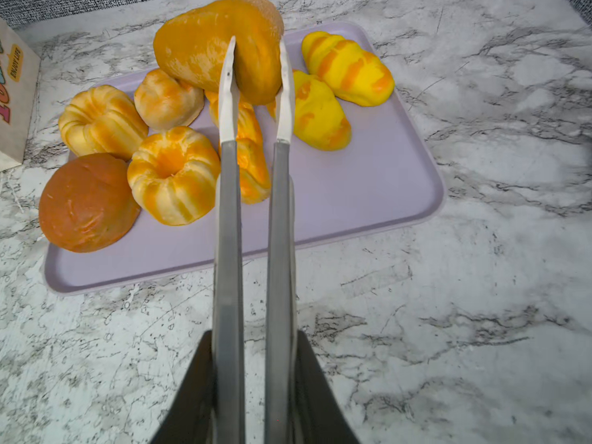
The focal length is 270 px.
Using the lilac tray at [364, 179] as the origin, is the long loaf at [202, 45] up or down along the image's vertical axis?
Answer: Up.
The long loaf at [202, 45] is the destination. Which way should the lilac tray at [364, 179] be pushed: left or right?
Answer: Left.
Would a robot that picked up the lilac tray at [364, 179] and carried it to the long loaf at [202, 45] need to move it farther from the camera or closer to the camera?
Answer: Closer.
